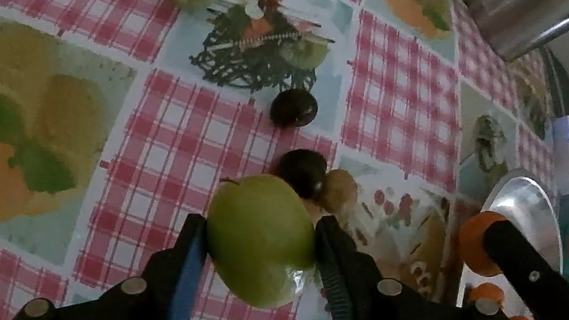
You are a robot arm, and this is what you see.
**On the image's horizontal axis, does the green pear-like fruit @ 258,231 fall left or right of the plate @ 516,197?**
Left

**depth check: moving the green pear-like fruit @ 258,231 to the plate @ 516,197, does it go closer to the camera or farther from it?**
Farther

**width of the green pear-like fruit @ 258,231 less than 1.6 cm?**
No

